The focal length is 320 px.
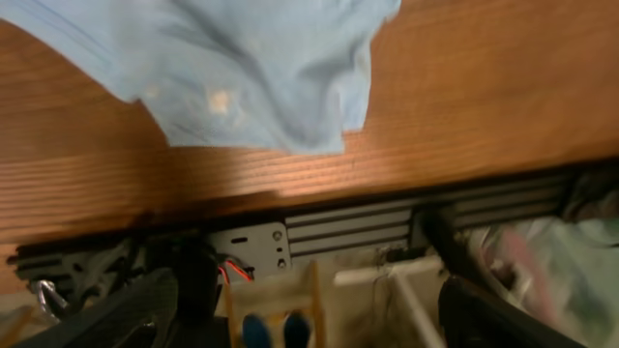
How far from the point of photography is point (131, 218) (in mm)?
293

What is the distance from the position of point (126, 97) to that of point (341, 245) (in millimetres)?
236

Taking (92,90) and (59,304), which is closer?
(92,90)

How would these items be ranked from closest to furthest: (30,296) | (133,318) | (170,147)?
1. (133,318)
2. (170,147)
3. (30,296)

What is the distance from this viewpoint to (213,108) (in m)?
0.252

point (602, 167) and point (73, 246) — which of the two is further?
point (602, 167)

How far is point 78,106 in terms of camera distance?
9.27 inches

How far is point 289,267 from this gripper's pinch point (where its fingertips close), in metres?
0.241

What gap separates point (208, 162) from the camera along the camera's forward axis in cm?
27.7

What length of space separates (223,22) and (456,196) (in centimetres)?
26.5

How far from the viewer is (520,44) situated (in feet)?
0.869

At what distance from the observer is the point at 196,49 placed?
228 millimetres

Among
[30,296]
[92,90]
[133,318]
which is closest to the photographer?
[133,318]

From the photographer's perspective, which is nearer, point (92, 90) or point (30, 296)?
point (92, 90)

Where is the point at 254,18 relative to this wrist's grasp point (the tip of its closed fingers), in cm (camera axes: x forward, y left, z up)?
(12.6, 3.9, 14.4)

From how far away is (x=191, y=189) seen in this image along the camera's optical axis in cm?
28.8

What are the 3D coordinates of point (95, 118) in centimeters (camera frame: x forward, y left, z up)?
(24.2, 16.7, 4.4)

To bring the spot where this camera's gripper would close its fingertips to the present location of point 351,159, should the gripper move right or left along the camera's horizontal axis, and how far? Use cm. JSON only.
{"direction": "right", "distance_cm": 3.9}

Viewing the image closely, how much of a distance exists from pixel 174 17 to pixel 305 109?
0.375ft

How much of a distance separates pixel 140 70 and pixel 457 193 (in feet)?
0.997

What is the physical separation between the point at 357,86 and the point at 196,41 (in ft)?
0.419

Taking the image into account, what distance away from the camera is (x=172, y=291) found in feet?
0.312

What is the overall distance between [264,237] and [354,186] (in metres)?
0.101

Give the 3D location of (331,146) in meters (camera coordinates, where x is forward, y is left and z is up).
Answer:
(0.281, -0.018, 0.025)

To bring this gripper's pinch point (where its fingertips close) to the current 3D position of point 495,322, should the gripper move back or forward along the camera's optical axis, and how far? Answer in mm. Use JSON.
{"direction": "back", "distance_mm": 26}

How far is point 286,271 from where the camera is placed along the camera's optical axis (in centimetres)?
32.5

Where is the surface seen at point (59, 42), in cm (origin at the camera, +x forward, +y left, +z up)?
(21.2, 17.1, 9.1)
